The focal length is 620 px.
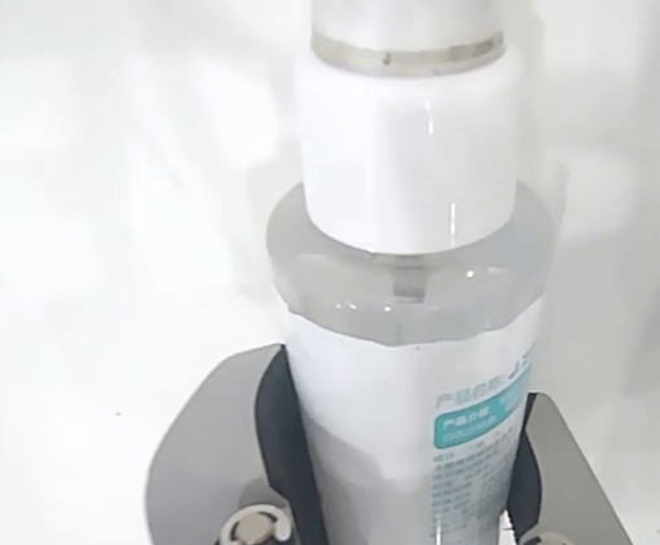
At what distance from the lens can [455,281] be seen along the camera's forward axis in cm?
7.8

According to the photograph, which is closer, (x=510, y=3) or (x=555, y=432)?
(x=510, y=3)

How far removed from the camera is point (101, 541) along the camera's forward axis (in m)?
0.188

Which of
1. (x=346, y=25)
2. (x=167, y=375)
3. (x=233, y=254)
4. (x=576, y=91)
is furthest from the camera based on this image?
(x=167, y=375)

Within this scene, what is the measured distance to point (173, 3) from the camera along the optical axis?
0.312 ft

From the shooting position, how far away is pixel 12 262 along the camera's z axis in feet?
0.417

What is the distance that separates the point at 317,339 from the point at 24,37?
6.2cm

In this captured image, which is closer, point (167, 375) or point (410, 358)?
point (410, 358)

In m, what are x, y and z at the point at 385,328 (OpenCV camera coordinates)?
(0.007, 0.007, 0.079)

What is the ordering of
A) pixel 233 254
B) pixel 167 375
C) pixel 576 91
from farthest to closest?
pixel 167 375
pixel 233 254
pixel 576 91

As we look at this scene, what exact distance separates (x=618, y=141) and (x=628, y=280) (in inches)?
1.05

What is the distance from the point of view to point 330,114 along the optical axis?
0.073m

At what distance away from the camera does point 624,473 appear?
0.138 meters

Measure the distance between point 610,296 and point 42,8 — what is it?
0.101 meters

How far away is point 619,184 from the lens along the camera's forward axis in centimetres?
9.8

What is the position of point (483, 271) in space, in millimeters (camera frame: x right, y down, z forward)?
(20, 0, 78)

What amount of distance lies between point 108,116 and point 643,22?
0.262 ft

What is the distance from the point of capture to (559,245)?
10.7 cm

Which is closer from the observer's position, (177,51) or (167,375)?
(177,51)

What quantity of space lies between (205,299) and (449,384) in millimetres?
59

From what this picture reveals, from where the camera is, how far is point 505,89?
0.073m

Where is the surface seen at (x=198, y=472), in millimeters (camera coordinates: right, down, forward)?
(-22, 33, 101)
